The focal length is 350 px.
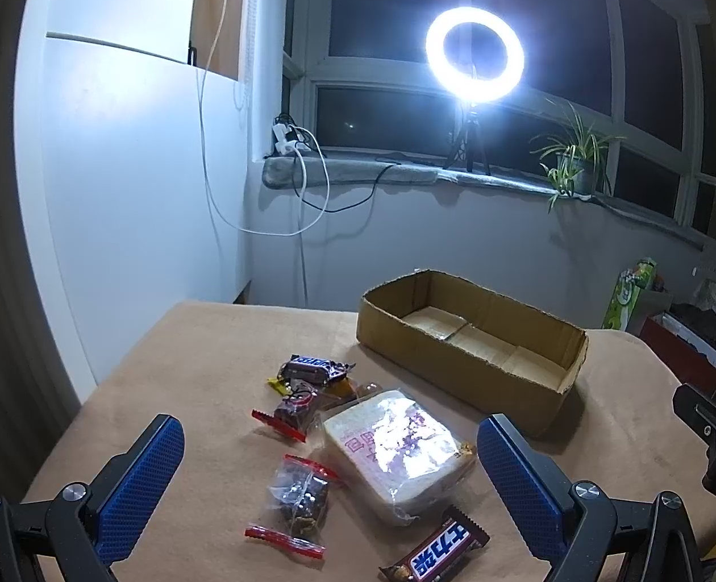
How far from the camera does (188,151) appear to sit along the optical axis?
499 millimetres

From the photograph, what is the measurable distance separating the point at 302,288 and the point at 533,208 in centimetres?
66.3

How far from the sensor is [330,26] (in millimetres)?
1254

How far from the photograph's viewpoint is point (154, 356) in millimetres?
365

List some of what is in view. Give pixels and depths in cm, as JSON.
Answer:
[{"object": "bread pack", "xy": [395, 458], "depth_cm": 22.7}]

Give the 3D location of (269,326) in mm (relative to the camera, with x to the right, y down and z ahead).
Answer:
(-119, 47, 457)

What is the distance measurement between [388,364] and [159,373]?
0.266m

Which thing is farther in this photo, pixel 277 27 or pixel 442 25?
pixel 277 27

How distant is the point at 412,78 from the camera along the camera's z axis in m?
1.353

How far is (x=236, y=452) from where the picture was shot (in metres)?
0.260

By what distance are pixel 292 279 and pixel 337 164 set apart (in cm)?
32.6

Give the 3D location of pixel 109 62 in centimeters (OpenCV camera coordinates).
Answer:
(-27.5, -27.2, 26.0)

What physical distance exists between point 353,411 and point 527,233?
0.784 meters

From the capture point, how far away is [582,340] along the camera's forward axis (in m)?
0.379

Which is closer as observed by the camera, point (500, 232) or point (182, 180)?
point (182, 180)

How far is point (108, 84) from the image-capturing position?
0.271 metres

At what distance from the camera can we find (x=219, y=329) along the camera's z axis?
0.437 metres

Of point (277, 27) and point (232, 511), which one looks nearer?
point (232, 511)
